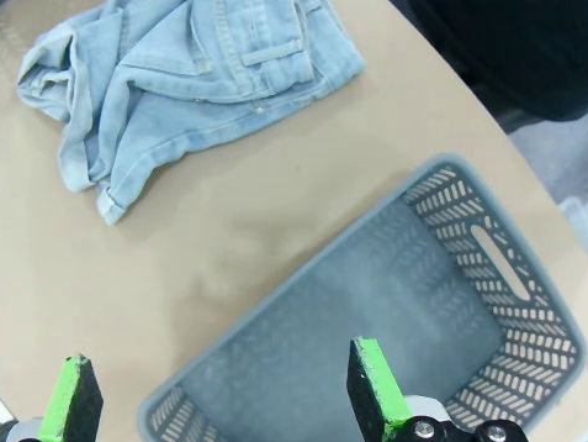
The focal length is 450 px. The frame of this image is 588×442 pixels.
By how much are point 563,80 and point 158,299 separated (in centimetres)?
52.6

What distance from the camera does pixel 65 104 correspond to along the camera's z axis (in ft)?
1.19

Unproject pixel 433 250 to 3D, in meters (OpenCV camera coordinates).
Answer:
(0.137, 0.028, 0.427)

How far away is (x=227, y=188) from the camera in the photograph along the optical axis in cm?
41.6

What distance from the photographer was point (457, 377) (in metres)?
0.42

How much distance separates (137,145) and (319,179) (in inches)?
6.77

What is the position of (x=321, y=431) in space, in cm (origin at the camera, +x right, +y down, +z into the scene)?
(2.5, 20.2, 39.8)

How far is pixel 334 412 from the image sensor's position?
40.1 cm

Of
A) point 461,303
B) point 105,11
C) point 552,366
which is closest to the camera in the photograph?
point 552,366

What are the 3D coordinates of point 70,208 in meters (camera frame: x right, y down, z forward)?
(-0.217, -0.015, 0.400)

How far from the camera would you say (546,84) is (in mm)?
492

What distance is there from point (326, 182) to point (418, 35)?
201 millimetres

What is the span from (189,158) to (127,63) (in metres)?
0.11

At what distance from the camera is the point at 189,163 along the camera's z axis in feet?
1.36

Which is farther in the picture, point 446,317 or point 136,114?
point 446,317

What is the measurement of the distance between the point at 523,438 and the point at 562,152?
1668mm

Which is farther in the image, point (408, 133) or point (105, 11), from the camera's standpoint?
point (408, 133)

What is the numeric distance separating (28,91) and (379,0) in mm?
383

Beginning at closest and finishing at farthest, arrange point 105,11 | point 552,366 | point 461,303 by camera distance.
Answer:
point 552,366
point 105,11
point 461,303

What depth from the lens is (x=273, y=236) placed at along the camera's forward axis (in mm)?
416

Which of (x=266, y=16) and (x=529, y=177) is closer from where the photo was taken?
(x=266, y=16)

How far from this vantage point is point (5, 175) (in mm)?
396

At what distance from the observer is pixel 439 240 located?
0.42 metres
